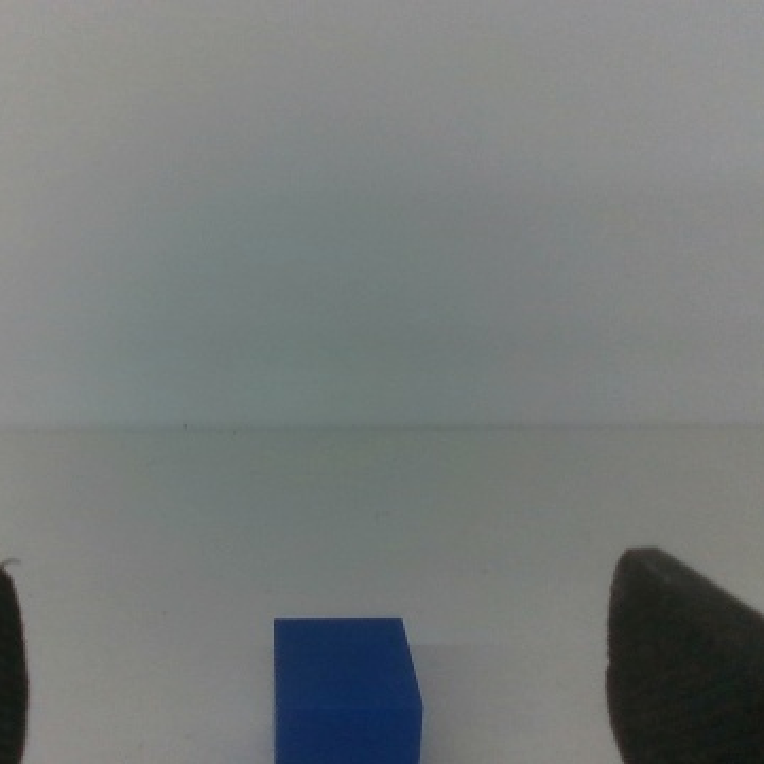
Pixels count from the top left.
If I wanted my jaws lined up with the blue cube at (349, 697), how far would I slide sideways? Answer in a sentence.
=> The off-center distance of the blue cube at (349, 697) from the gripper centerline is 1.7cm right.
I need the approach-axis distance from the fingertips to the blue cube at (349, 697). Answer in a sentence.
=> Moving straight along its axis, the tool tip reaches the level of the blue cube at (349, 697) after 16.6cm.
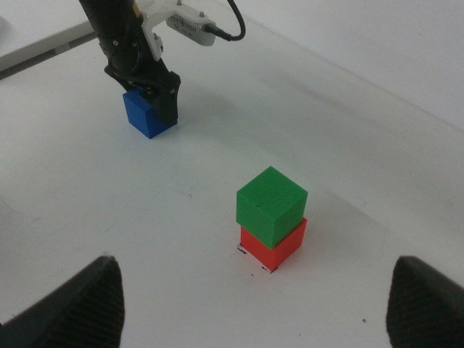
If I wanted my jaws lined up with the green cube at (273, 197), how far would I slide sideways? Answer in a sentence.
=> The off-center distance of the green cube at (273, 197) from the gripper centerline is 3.2cm right.
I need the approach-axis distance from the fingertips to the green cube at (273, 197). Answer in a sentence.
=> Moving straight along its axis, the tool tip reaches the level of the green cube at (273, 197) after 28.5cm.
